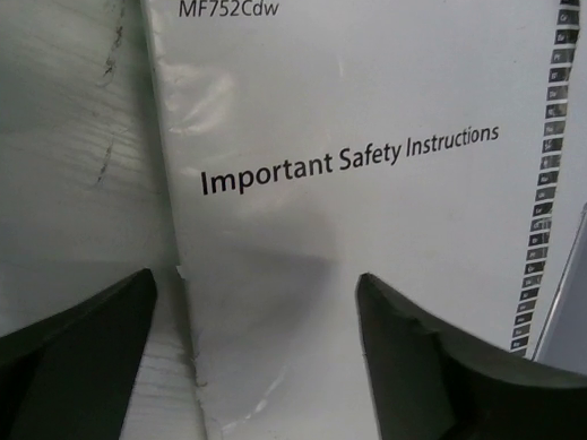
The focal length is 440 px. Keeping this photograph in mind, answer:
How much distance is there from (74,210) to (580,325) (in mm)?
337

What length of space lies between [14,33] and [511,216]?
0.677ft

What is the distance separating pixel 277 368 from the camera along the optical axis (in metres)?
0.171

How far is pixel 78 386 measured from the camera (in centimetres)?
9.2

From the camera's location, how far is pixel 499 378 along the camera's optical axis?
0.065 meters

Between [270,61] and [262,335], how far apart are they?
94 mm

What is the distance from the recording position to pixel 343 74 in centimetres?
14.6

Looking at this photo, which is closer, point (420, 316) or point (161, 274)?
point (420, 316)

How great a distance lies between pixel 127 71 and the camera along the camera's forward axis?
133mm

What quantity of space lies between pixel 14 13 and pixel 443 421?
142mm

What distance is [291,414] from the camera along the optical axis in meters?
0.183

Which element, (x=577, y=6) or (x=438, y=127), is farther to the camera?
(x=577, y=6)

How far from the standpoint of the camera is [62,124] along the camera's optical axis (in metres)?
0.127

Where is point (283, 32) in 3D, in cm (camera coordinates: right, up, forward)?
(-0.3, 5.6, 13.3)

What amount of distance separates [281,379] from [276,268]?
5.0 centimetres

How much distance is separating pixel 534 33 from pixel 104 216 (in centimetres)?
18.1

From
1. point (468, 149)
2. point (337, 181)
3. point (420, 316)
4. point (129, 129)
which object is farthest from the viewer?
point (468, 149)

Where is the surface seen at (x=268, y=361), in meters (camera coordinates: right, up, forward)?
(-0.010, -0.054, 0.168)

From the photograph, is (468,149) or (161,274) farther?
(468,149)

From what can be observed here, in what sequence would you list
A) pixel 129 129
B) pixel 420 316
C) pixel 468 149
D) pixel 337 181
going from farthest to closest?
1. pixel 468 149
2. pixel 337 181
3. pixel 129 129
4. pixel 420 316

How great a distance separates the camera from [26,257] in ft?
0.417

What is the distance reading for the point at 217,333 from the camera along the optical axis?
0.151 metres

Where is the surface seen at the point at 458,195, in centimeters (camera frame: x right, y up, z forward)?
(6.9, 1.0, 18.9)
